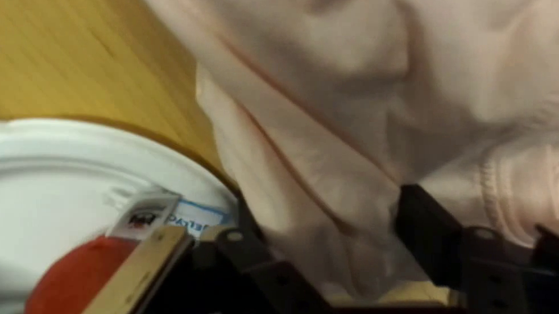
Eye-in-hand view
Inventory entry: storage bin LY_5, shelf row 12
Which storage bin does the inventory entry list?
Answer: The entry lists storage bin LY_5.
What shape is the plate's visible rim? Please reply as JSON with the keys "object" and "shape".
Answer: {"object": "plate", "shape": "round"}
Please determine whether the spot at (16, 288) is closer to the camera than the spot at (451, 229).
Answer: no
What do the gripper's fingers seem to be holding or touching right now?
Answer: The black fingers appear to be closed around or touching a piece of pale pink fabric.
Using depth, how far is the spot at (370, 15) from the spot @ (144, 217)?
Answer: A string stretched from the spot at (370, 15) to the spot @ (144, 217) would measure 10.6 centimetres.
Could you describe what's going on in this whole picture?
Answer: A black gripper reaches in from the bottom of the view, with pale pink fabric bunched up between and beyond its fingers. To the left, a white plate sits on a yellowish wood-like surface, with a red object and a small printed label or packet on it. The picture is a little blurry.
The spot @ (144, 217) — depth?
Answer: The camera sees the spot @ (144, 217) at a depth of 15.4 centimetres.
